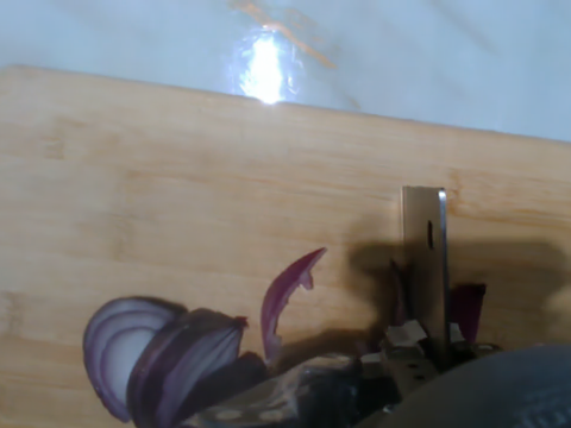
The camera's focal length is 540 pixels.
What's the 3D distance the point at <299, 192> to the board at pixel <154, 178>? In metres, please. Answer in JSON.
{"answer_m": 0.063}

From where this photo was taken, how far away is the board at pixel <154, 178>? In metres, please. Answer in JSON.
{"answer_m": 0.239}

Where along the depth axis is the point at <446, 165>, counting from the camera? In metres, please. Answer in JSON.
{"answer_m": 0.233}

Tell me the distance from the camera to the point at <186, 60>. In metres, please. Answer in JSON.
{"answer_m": 0.253}

